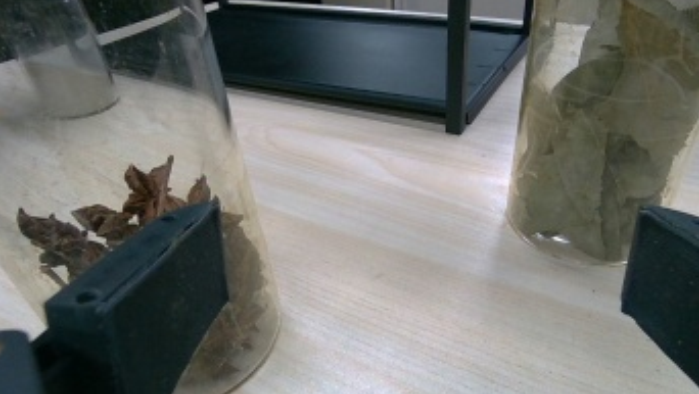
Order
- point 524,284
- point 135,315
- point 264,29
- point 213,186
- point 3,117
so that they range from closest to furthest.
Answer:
point 135,315 < point 3,117 < point 213,186 < point 524,284 < point 264,29

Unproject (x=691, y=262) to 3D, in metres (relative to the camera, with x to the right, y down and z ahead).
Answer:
(0.058, 0.011, 0.071)

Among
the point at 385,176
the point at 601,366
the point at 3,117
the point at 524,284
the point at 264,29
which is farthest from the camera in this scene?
the point at 264,29

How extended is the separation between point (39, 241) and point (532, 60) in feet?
0.52

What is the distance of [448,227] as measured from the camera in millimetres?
202

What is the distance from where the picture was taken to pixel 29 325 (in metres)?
0.18

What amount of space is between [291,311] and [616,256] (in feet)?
0.42

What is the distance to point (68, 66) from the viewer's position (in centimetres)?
8.8

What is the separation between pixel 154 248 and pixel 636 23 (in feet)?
0.46

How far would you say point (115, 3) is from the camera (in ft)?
0.29

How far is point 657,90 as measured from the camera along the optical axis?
0.13m

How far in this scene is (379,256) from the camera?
19.1cm

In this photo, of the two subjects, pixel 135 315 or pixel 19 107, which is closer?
pixel 135 315

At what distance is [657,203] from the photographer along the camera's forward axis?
156mm

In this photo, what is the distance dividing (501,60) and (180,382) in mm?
316

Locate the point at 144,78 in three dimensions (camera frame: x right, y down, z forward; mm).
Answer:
(-43, -25, 97)

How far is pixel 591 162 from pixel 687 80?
0.124 feet

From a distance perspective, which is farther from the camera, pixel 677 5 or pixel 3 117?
pixel 677 5

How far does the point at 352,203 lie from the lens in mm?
224

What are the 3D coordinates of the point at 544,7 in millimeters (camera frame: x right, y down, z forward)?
(66, -64, 144)

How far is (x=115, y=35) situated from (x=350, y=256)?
0.415 feet

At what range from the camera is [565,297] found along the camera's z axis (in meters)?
0.16

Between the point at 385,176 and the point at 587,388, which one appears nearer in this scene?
the point at 587,388
